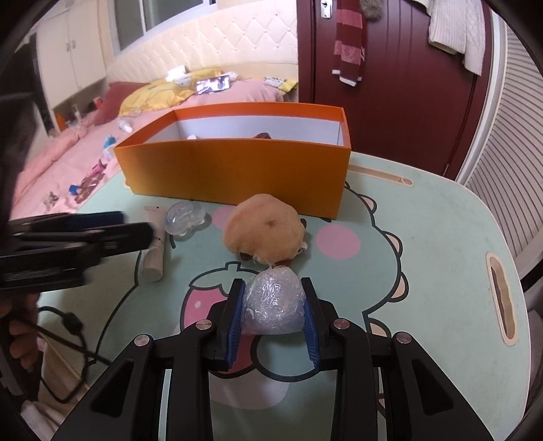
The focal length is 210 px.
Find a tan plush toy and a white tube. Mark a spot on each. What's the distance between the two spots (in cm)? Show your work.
Tan plush toy: pixel (264, 228), depth ~ 12.9 cm
White tube: pixel (153, 215), depth ~ 16.8 cm
Difference in the image plane ~ 10.4 cm
Depth difference = 16.8 - 12.9 = 3.9 cm
Straight-line distance = sqrt(difference in the image plane**2 + depth difference**2) = sqrt(10.4**2 + 3.9**2) = 11.1 cm
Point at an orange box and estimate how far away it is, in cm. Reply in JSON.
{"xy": [300, 166], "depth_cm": 14.3}
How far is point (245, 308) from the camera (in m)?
0.099
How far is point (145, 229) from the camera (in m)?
0.121
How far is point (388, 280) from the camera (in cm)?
13.3
